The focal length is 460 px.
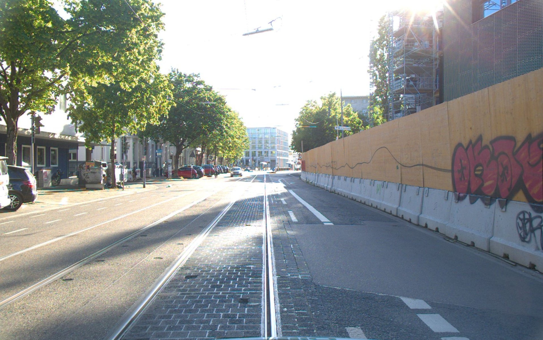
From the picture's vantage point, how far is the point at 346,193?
23721 mm

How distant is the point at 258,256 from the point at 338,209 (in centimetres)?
907

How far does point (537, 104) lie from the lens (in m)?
7.21

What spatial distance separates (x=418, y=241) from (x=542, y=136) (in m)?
3.52

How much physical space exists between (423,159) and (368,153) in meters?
6.73

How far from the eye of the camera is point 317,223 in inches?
487

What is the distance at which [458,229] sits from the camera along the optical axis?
10.1 metres

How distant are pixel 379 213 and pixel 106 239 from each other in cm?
907

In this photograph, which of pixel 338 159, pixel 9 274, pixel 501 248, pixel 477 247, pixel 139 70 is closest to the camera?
pixel 9 274

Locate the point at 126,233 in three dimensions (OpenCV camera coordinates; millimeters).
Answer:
(-3420, 1452, 10452)

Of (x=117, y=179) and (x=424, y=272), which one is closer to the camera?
(x=424, y=272)

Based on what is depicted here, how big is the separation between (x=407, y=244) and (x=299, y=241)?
2227 mm

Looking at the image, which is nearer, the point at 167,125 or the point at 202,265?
the point at 202,265

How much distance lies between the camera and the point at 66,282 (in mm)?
6206

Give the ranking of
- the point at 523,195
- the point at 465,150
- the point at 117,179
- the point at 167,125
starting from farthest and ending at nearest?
the point at 167,125
the point at 117,179
the point at 465,150
the point at 523,195

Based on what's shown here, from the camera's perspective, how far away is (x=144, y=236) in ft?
33.3

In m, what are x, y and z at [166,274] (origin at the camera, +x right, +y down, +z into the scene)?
(-1.60, 1.48, 6.64)

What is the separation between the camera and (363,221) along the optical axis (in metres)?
13.1

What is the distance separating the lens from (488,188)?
9.08 meters

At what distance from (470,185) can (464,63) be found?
33.2 metres

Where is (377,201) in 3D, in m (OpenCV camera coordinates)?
(3.87, 1.26, 17.46)

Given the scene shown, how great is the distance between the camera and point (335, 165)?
28.2m
